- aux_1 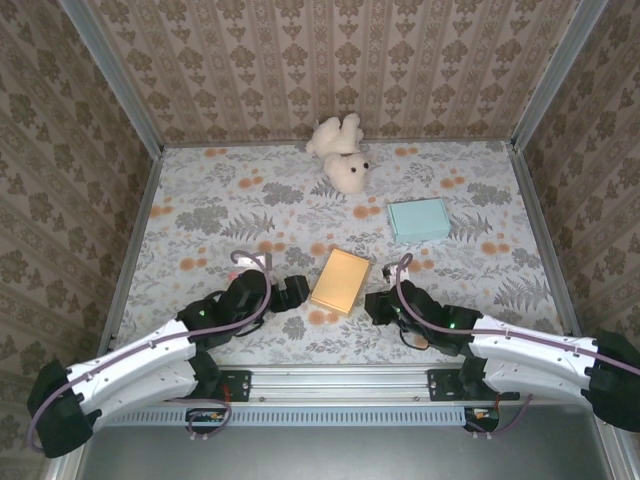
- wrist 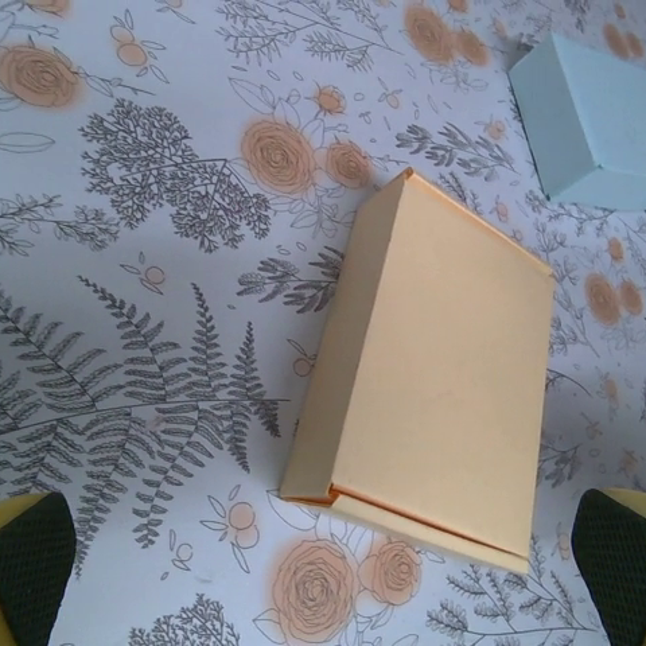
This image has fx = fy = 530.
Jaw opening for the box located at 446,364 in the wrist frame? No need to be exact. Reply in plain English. For the box located at 446,364 in the wrist frame, the width is 108 mm.
